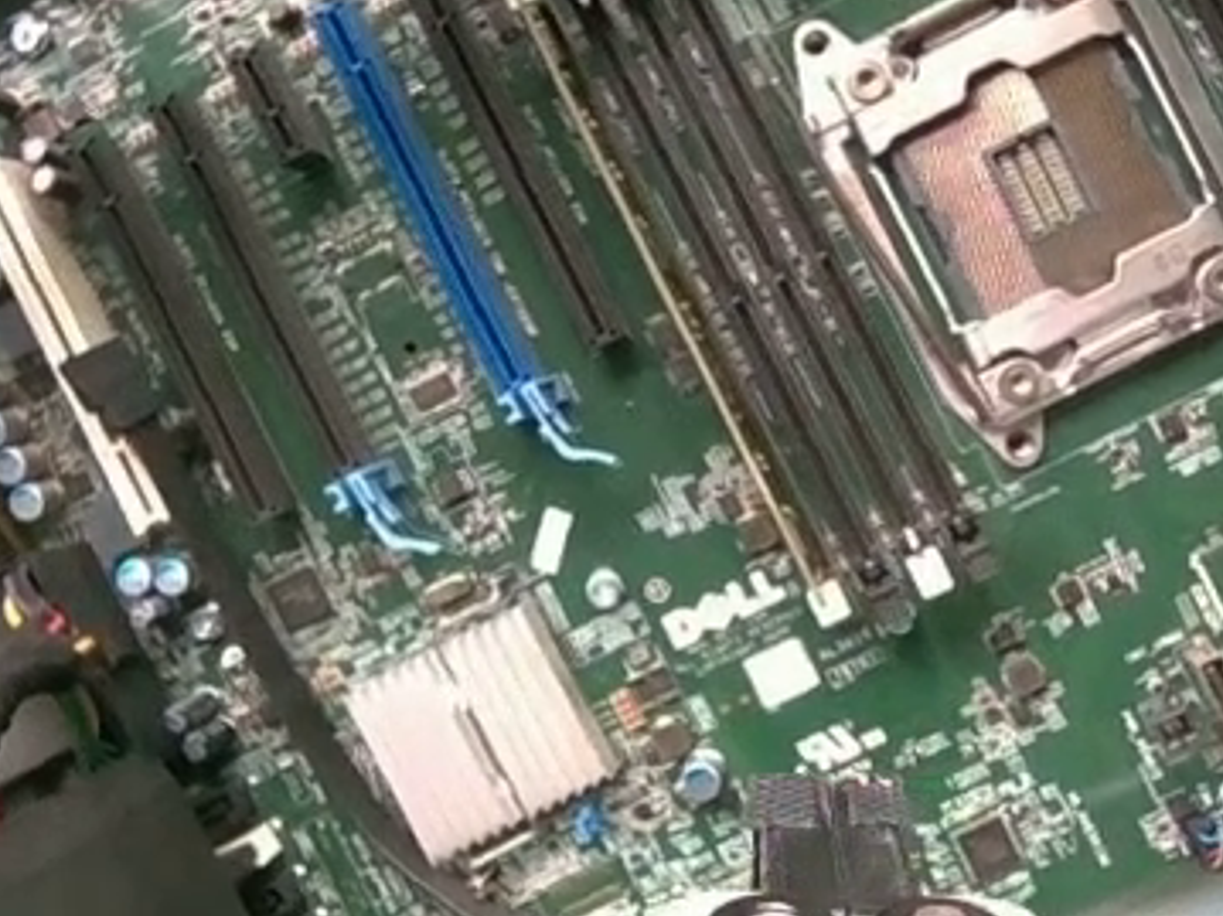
Q1. Width of the heatsink near (x=485, y=740) please. In inches, please.
A1. 1.7

Q2. Depth estimate for the motherboard near (x=778, y=223), please. In inches, please.
A2. 11.1

Q3. Find the depth of the heatsink near (x=485, y=740). In inches, please.
A3. 11.1

Q4. How far away does the CPU socket near (x=1037, y=171) sit from the point where this was shot, in inches?
A4. 11.0

